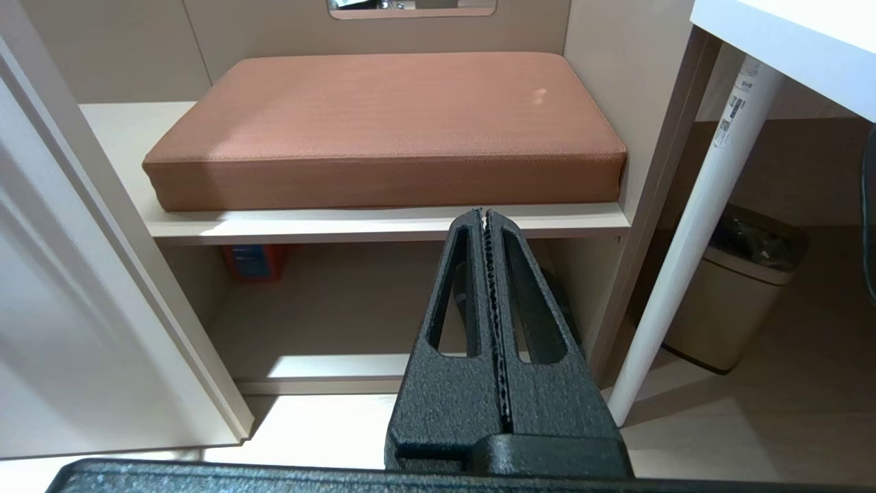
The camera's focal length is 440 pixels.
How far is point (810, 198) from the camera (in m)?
1.241
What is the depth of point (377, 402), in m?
0.887
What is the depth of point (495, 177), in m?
0.625
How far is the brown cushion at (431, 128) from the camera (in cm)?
66.6
